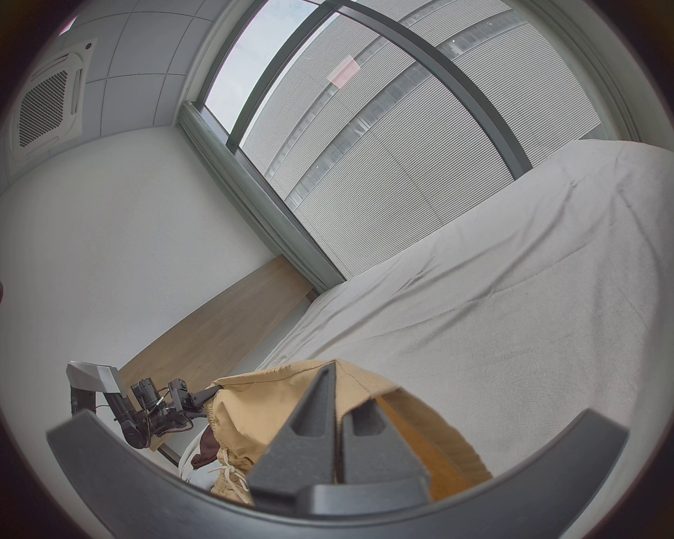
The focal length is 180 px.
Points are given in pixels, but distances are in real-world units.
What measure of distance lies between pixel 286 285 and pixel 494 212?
1313 millimetres

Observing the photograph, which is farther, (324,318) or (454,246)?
(324,318)

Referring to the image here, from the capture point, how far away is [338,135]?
99.4 cm

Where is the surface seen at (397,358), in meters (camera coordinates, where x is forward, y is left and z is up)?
(0.347, -0.129, -0.183)

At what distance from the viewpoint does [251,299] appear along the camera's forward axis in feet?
3.70

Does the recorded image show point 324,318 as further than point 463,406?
Yes

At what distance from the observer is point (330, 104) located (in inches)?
35.69

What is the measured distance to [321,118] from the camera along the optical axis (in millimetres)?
976

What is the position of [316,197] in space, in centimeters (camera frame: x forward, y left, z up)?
(126.8, 14.1, 52.7)

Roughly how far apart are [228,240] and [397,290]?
127.8 centimetres

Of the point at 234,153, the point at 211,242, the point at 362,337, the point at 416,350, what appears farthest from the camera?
the point at 234,153

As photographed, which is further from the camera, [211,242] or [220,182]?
[220,182]

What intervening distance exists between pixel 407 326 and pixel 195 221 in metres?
1.51

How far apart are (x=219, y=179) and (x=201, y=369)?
147.8cm

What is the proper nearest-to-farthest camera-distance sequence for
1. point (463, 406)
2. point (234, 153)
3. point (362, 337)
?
point (463, 406), point (362, 337), point (234, 153)

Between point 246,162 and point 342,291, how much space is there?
54.26 inches

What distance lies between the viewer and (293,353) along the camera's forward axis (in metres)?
0.76

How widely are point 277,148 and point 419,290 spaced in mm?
1413

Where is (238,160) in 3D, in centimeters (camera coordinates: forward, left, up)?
(131.0, 84.2, 94.3)

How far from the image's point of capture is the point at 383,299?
0.64m

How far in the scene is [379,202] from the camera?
1.08m

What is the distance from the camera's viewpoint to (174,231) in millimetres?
989

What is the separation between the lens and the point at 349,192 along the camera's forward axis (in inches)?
44.86
